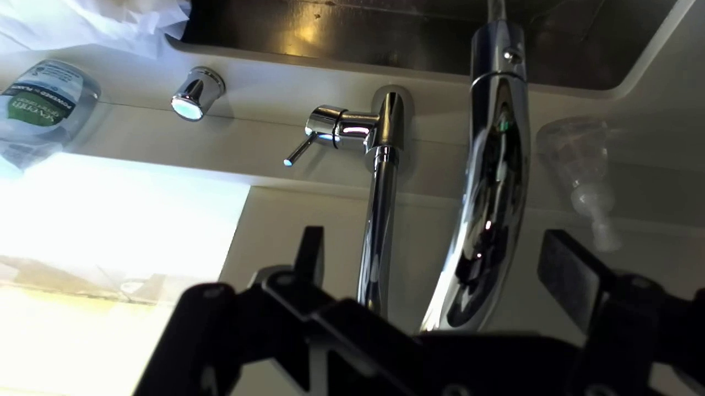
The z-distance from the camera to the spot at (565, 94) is 49.7 centimeters.
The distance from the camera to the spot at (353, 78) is 50.5 centimeters.
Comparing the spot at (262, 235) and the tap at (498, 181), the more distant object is the spot at (262, 235).
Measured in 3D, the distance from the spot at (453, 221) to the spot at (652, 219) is 25.3 centimeters.
